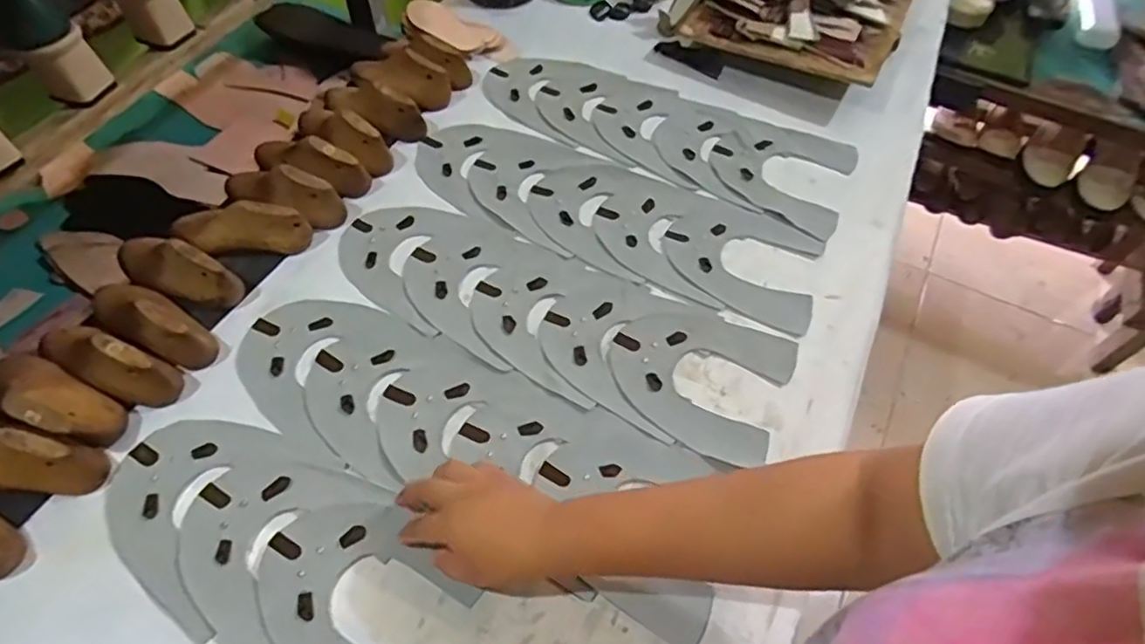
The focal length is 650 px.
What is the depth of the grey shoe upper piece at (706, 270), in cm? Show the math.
Endpoints: (661, 241), (812, 308)
True size ~ 17.5 cm
Apparent size = sqrt((812 - 661)**2 + (308 - 241)**2) = 165 px
Depth = focal length * true size / apparent size = 650 * 17.5 / 165 = 68.9 cm
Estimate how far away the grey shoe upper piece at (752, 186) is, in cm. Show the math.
Endpoints: (716, 173), (837, 214)
True size ~ 15.1 cm
Apparent size = sqrt((837 - 716)**2 + (214 - 173)**2) = 128 px
Depth = focal length * true size / apparent size = 650 * 15.1 / 128 = 76.7 cm
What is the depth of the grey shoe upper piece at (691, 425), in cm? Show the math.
Endpoints: (618, 330), (785, 382)
True size ~ 16.4 cm
Apparent size = sqrt((785 - 618)**2 + (382 - 330)**2) = 175 px
Depth = focal length * true size / apparent size = 650 * 16.4 / 175 = 60.9 cm
